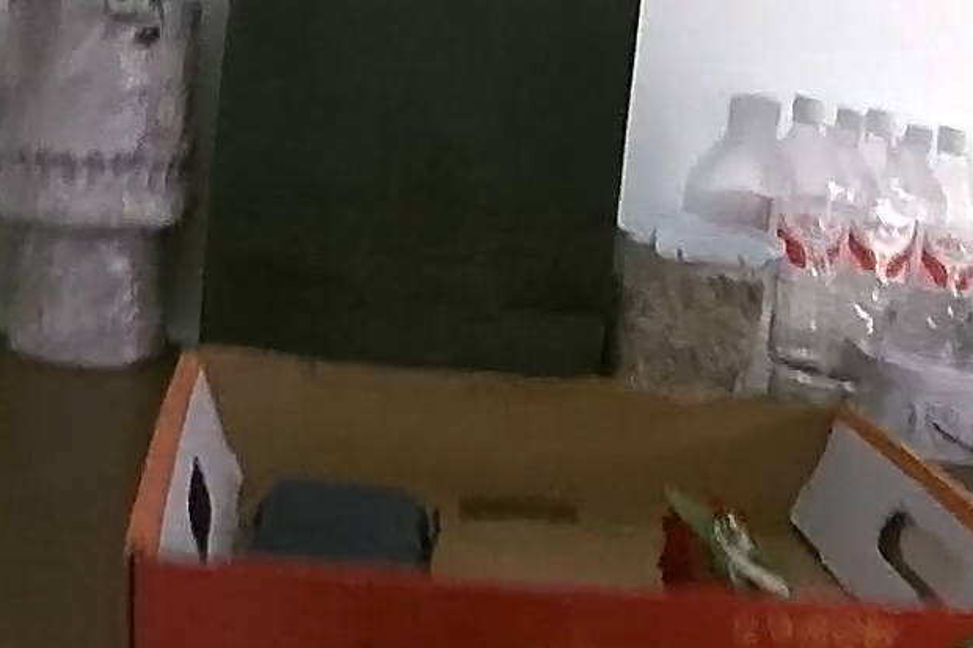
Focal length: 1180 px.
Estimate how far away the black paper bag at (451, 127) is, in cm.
72.8
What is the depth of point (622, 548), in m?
0.550
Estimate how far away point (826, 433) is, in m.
0.565
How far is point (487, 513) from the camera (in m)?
0.572
